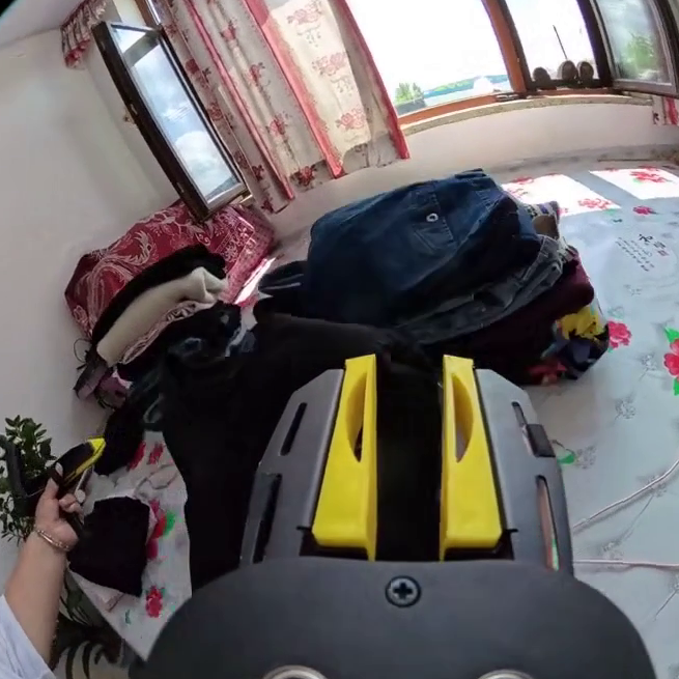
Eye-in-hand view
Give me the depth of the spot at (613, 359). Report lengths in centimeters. About 35.8 cm.
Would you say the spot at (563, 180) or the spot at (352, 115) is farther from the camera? The spot at (352, 115).
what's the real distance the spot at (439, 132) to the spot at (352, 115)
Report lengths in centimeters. About 45.6 cm.
